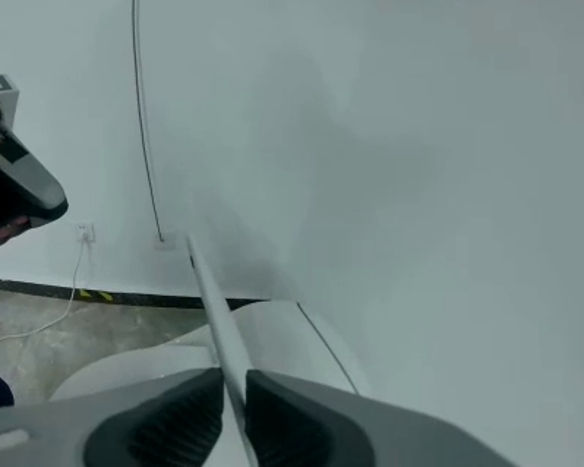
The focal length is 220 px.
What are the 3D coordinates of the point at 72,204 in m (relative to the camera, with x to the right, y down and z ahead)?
(-0.821, -0.142, 0.588)

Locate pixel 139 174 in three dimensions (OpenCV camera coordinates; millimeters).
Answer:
(-529, -227, 664)

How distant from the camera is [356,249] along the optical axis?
731mm

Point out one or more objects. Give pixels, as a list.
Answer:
- half-raised lid (208, 306)

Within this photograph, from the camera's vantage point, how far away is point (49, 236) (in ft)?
1.913

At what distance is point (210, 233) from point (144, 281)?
41.7cm

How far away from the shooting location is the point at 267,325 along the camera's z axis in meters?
0.451

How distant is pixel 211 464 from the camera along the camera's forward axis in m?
0.246

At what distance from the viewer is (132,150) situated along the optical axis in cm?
61.6

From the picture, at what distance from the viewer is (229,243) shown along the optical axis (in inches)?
37.39

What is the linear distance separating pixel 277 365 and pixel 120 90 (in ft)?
2.959

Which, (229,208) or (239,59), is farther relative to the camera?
(229,208)

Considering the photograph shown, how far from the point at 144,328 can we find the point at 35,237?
664 mm

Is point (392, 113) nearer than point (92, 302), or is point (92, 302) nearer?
point (392, 113)

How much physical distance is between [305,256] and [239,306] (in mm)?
488

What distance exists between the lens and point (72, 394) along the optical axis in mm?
226

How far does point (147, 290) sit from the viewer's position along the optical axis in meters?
0.902

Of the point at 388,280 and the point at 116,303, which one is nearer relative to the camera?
the point at 388,280
